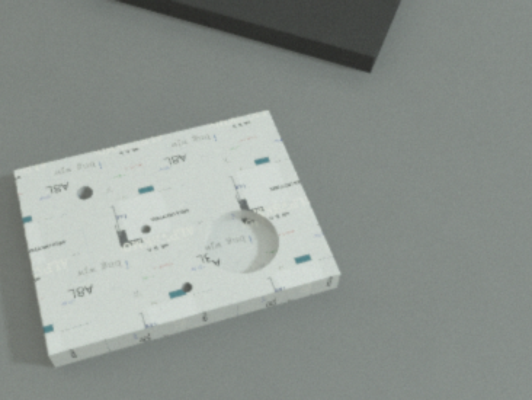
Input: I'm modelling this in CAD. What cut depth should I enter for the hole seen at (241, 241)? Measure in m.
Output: approximately 0.007 m
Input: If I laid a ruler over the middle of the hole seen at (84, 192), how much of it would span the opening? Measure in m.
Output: approximately 0.008 m
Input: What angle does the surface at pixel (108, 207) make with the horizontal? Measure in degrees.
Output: approximately 0°
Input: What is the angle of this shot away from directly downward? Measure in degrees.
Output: approximately 35°
